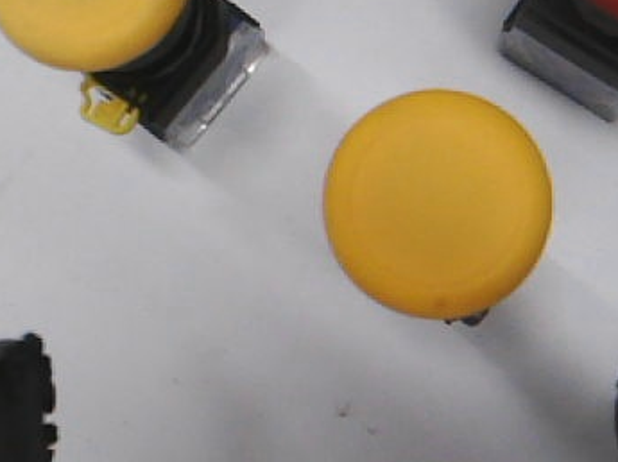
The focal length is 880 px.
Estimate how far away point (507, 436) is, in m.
0.211
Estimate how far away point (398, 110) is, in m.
0.149
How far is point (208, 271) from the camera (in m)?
0.223
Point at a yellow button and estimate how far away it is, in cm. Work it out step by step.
Location: (439, 197)
Edge pixels: (437, 90), (437, 317)
Size in pixels = 317 - 90 = 227 px
Real size: about 3.8 cm
Depth = focal length * real size / size in pixels = 880 * 3.8 / 227 = 14.7 cm
